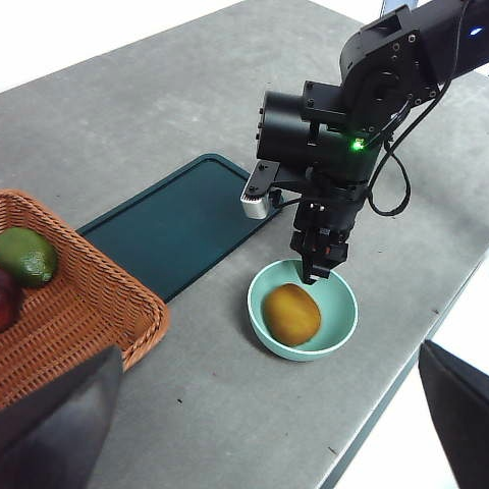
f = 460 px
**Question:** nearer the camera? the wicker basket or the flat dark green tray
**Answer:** wicker basket

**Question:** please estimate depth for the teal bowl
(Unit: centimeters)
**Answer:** 50.9

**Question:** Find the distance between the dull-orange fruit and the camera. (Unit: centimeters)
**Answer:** 50.2

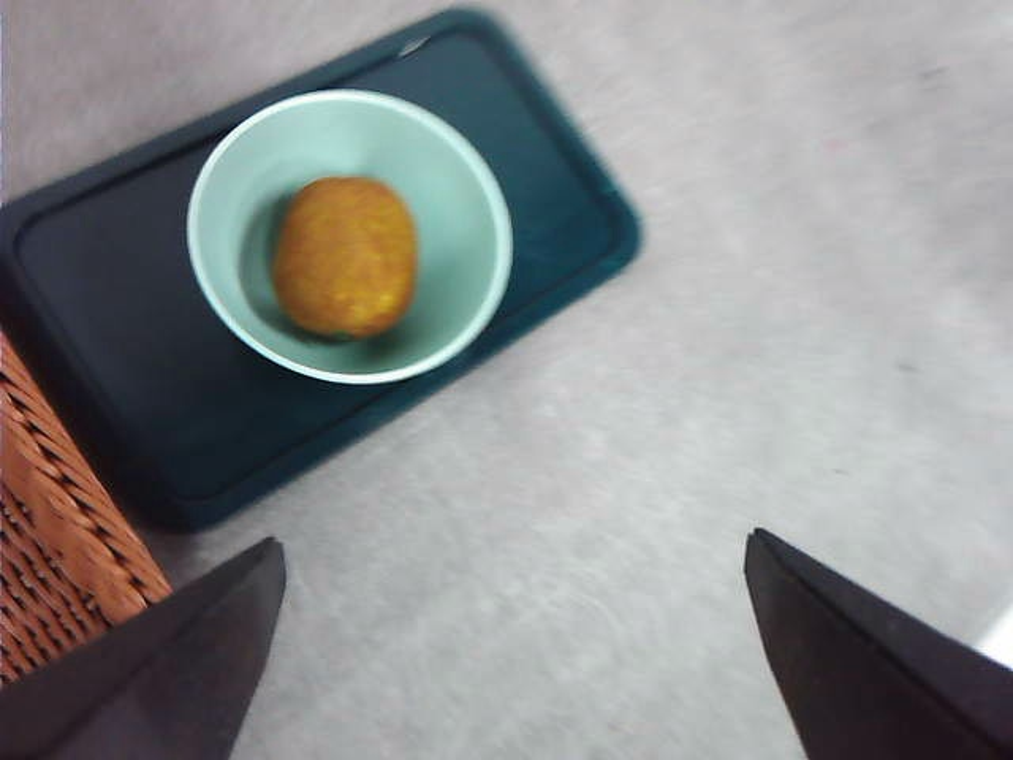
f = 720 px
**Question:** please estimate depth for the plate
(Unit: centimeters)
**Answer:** 30.4

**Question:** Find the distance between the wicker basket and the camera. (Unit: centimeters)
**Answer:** 27.1

